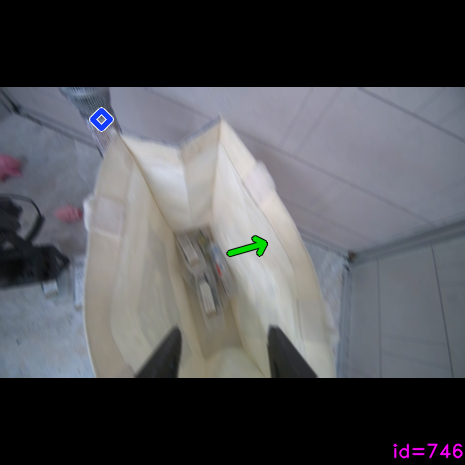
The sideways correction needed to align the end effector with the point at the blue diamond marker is 6.3 in to the left.
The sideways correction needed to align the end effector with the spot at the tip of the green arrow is 2.1 in to the right.
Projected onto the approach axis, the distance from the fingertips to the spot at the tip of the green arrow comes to 5.6 in.
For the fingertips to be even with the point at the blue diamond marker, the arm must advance 7.3 in.
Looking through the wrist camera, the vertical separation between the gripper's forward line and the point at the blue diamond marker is 4.9 in up.
